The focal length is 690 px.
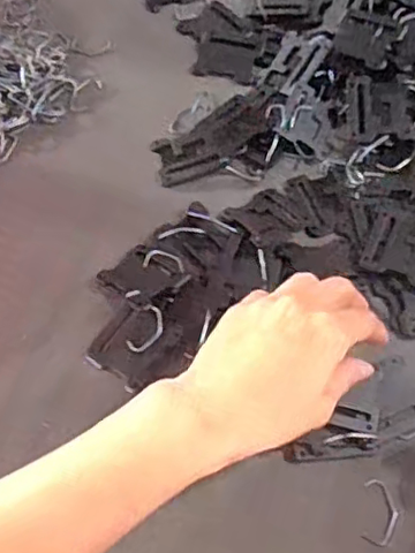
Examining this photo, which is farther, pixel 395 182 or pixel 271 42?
pixel 271 42

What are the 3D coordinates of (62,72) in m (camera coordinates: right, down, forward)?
(-0.114, -0.160, 0.549)

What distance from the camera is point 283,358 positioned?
32.0 centimetres

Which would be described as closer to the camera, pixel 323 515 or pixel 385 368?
pixel 323 515

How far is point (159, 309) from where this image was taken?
1.398ft

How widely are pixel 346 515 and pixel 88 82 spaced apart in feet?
1.23

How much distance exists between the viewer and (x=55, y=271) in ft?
1.50

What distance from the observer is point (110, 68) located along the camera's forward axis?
1.844 ft

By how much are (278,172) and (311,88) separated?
7.4 centimetres

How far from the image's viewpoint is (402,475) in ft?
1.26

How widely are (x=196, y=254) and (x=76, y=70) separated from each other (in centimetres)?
20.0

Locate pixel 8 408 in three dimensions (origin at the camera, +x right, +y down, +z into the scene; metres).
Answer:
(-0.121, 0.080, 0.409)

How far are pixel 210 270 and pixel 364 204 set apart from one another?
12.0 centimetres

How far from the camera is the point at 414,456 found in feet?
1.28

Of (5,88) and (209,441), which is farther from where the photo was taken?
(5,88)

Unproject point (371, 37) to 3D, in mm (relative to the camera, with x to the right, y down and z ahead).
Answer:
(123, -178, 529)

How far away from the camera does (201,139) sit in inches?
20.12

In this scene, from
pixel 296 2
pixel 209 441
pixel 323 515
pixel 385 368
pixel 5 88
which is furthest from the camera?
pixel 296 2

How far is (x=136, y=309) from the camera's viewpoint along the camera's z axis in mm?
426

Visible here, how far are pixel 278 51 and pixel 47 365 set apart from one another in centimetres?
31.0

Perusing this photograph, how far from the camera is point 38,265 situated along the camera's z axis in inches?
18.06

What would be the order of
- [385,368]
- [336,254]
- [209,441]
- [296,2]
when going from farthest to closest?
[296,2], [336,254], [385,368], [209,441]

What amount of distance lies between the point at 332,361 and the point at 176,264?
0.14 m
